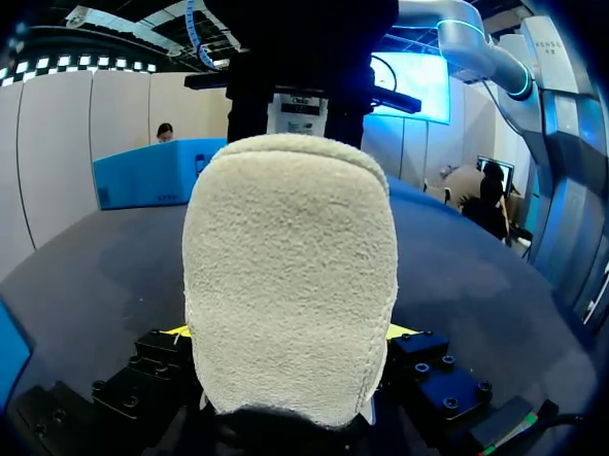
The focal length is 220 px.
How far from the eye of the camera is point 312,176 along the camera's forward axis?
4.9 cm

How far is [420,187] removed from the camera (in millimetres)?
1944

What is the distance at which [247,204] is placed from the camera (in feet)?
0.159

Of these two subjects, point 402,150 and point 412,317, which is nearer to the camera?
point 412,317

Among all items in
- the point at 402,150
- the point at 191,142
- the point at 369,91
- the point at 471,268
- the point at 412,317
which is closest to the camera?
the point at 369,91

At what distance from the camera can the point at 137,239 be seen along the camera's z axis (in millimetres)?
260

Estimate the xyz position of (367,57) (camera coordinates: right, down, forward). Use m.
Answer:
(0.033, -0.088, 0.083)

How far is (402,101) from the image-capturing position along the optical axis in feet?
0.327

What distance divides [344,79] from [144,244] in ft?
1.009

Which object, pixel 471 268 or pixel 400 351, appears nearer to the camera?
pixel 400 351

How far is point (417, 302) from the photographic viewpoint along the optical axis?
0.558 feet

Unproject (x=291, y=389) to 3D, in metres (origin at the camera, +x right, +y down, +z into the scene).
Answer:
(-0.003, 0.041, 0.044)

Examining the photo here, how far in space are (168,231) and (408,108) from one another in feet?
1.116

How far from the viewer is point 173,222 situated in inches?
12.81

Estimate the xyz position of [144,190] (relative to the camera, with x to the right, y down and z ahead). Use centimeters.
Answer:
(-36.1, -9.0, 39.4)

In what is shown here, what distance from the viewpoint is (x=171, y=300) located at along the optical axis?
0.158 m

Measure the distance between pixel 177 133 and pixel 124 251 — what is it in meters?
2.550

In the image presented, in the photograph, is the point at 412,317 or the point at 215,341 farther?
the point at 412,317

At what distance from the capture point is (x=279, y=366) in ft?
0.150

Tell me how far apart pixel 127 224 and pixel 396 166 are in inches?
89.36

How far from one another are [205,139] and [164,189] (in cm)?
18.6

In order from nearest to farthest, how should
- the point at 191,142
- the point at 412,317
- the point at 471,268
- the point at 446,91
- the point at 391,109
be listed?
the point at 412,317
the point at 471,268
the point at 191,142
the point at 446,91
the point at 391,109
